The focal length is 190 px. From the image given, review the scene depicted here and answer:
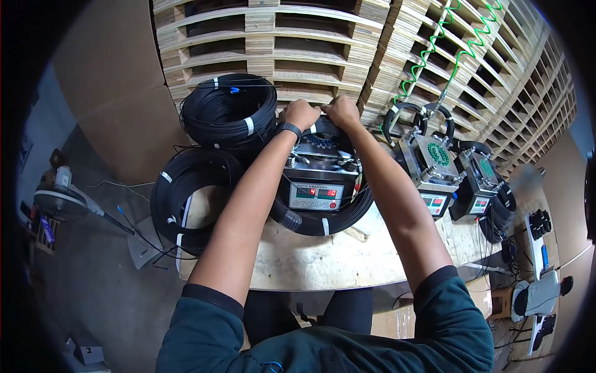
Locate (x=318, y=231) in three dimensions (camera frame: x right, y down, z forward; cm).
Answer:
(2.8, 10.1, 54.4)

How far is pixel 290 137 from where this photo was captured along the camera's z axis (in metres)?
0.366

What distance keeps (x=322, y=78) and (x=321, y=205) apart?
2.134ft

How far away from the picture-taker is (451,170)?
544 mm

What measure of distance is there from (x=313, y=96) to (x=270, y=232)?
728 mm

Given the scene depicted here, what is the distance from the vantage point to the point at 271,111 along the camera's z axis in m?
0.562

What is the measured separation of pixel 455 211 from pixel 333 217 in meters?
0.695

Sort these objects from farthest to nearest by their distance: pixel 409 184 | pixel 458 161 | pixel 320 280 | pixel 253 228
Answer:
pixel 458 161, pixel 320 280, pixel 409 184, pixel 253 228

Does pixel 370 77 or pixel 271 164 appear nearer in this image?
pixel 271 164

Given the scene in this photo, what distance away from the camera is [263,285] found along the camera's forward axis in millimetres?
548

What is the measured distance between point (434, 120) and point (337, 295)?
1.157m

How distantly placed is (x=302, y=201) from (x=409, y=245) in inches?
14.00

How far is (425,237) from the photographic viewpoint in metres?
0.243

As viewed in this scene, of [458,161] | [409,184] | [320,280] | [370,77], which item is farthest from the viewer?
[370,77]

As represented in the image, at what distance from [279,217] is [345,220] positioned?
190 millimetres

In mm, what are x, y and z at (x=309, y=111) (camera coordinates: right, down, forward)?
(3, -199, 419)

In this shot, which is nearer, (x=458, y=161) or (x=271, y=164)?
(x=271, y=164)

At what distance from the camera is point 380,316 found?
0.667 metres

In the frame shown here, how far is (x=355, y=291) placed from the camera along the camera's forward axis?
64.4 cm

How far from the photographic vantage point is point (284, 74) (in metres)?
0.788

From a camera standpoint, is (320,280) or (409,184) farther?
(320,280)

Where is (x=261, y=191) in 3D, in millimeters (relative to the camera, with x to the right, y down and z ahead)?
(-72, -7, 287)

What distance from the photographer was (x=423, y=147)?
568 millimetres
